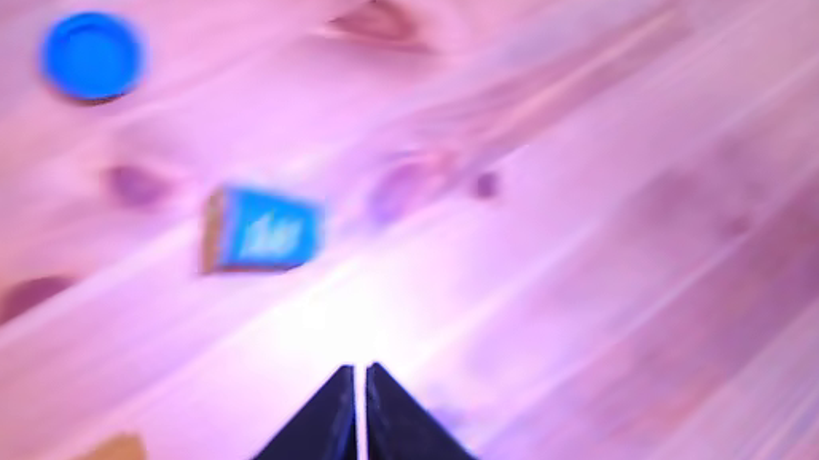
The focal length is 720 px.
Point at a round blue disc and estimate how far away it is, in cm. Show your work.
Location: (91, 54)
Opposite edges: (42, 56), (144, 56)
Size in the image = 144 − 42 = 102 px
Physical size ≈ 3.8 cm
Distance from the camera = focal length × physical size / size in the image = 720 × 3.8 / 102 = 26.8 cm
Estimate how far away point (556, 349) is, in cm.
30.8
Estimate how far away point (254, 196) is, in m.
0.262
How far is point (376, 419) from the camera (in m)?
0.108
